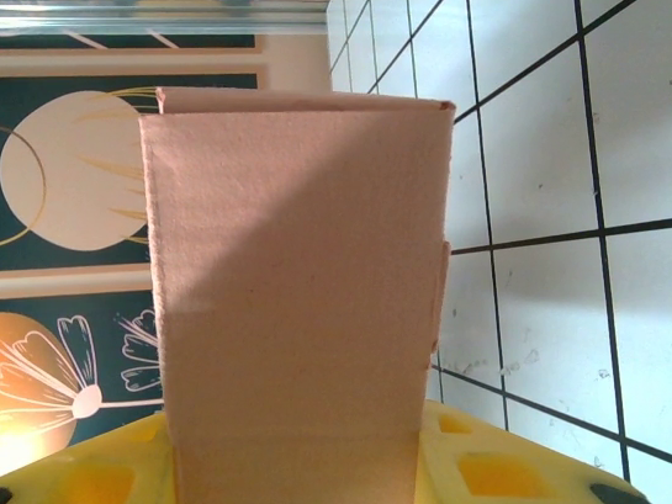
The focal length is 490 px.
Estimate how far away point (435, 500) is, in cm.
6.2
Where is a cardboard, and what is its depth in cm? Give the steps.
Position in the image: (299, 206)
Edges: (158, 316), (438, 324)
Span in pixels = √((438 − 158)² + (324 − 316)²) = 280 px
Real span ≈ 4.1 cm
Distance = focal length × real span / span in pixels = 490 × 4.1 / 280 = 7.2 cm
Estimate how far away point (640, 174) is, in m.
0.21
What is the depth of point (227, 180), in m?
0.07
